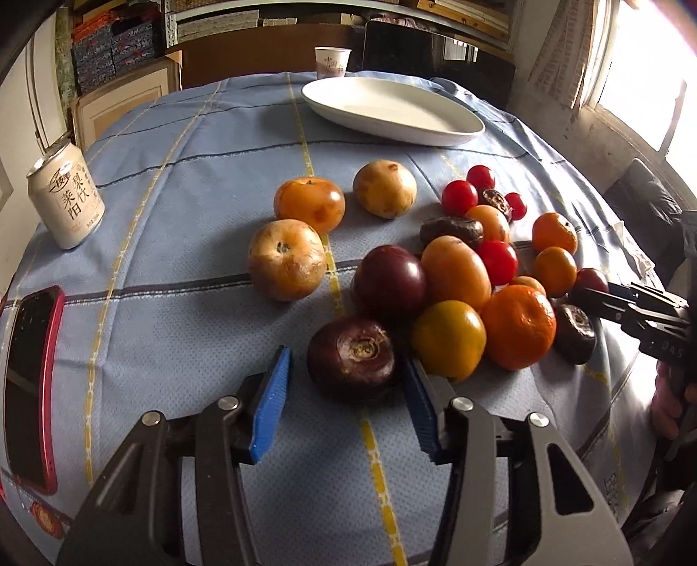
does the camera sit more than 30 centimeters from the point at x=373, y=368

nope

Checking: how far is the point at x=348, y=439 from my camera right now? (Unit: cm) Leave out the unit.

10.5

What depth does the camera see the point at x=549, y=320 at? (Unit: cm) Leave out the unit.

10.7

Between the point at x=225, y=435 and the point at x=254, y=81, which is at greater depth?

point at x=254, y=81

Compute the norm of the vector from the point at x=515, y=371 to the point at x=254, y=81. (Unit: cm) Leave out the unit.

65.2

